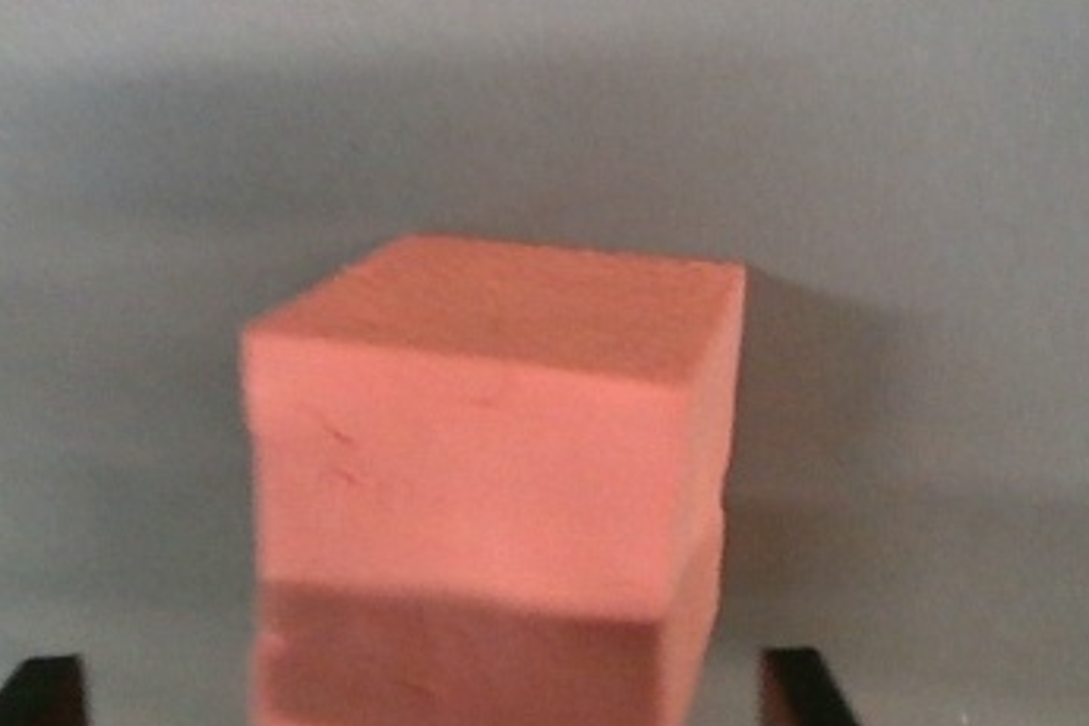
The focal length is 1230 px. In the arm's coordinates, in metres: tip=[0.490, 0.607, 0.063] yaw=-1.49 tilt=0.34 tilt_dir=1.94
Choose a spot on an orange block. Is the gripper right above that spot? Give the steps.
Orange block: pixel (481, 519)
Spot straight below the gripper: (426, 679)
Gap right in the picture ≈ 0.011 m
Gap up in the picture ≈ 0.028 m
Picture right, in the arm's axes = (cos(yaw), sin(yaw)) = (cos(-1.49), sin(-1.49)) = (0.081, -0.997)
Picture up, in the arm's axes = (-sin(yaw), cos(yaw)) = (0.997, 0.081)
Move = gap right · picture right + gap up · picture up = 0.011 · (0.081, -0.997) + 0.028 · (0.997, 0.081) = (0.029, -0.009) m
Goal = tip + move = (0.490, 0.607) + (0.029, -0.009) = (0.519, 0.598) m
Length of the move = √(0.029² + (-0.009)²) = 0.030 m
Lined up (within 0.02 m)? 0.030 ≥ 0.02, so no
